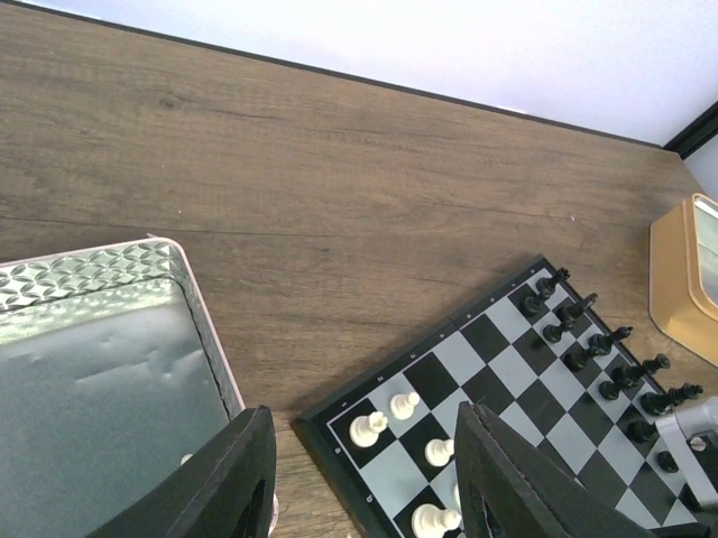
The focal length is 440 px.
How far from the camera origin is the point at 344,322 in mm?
324

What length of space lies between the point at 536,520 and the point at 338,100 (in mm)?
464

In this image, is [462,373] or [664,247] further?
[664,247]

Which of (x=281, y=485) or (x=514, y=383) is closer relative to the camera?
(x=281, y=485)

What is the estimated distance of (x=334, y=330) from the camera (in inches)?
12.53

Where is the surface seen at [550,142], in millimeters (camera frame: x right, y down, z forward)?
(244, -170, 570)

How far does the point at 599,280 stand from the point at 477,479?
0.43 metres

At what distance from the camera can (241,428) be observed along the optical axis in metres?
0.08

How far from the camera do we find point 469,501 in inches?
3.46

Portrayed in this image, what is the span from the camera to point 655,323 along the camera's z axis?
0.44 m

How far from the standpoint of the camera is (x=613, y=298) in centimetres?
44.4

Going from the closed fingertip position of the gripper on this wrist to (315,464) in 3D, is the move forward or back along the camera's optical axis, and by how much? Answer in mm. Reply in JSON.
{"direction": "forward", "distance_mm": 169}

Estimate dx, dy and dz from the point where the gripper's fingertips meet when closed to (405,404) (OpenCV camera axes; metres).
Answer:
(0.026, 0.047, 0.179)

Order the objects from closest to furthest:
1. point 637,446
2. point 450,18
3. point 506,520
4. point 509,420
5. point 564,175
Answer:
point 506,520 < point 509,420 < point 637,446 < point 450,18 < point 564,175

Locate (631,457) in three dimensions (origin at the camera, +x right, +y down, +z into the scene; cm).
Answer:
(20.0, 13.9, 32.5)

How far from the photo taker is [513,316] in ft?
1.19

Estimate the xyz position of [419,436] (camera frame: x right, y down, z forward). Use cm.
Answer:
(3.5, 10.4, 27.8)

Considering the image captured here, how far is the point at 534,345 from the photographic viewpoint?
0.35m

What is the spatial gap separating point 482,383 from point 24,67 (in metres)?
0.43

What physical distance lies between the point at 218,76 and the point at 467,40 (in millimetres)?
291

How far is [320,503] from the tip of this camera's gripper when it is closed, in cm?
18.9

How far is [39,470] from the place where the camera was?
0.22 meters

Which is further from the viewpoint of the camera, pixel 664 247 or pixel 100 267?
pixel 664 247

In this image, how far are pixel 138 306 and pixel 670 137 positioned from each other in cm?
83.0

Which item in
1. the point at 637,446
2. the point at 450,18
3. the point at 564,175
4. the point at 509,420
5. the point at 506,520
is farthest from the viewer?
the point at 564,175

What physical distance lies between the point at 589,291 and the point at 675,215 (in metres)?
0.17

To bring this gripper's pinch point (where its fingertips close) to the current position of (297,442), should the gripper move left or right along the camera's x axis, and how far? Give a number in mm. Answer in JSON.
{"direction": "left", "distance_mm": 41}
